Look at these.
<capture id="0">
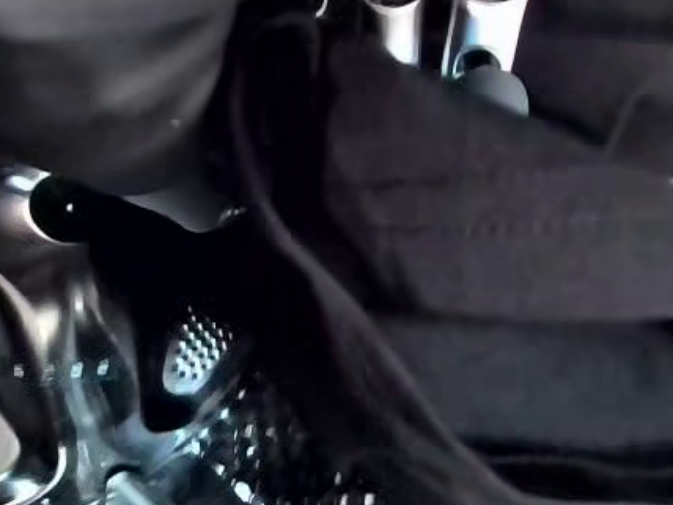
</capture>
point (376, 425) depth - 6.4 centimeters.
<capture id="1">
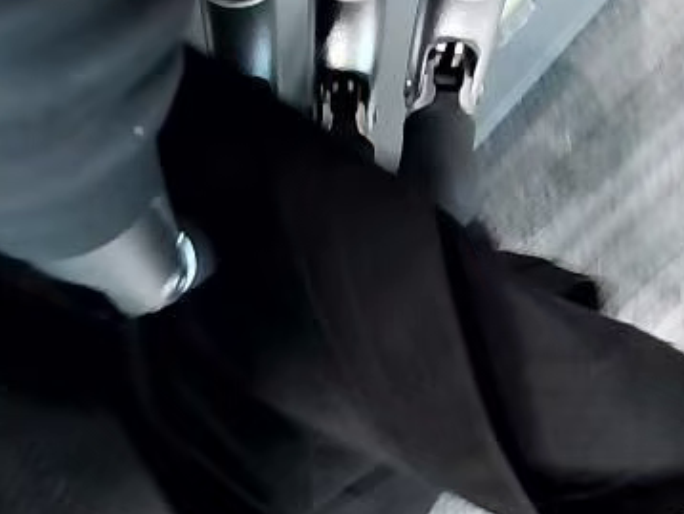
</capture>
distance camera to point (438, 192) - 12.2 centimeters.
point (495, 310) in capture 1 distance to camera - 9.5 centimeters.
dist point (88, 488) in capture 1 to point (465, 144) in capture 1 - 9.3 centimeters.
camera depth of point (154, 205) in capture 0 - 7.3 centimeters.
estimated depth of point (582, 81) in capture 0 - 10.1 centimeters.
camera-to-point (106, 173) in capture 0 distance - 6.3 centimeters.
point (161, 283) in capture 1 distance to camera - 9.0 centimeters.
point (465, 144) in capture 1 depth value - 12.4 centimeters.
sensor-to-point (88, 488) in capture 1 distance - 9.3 centimeters.
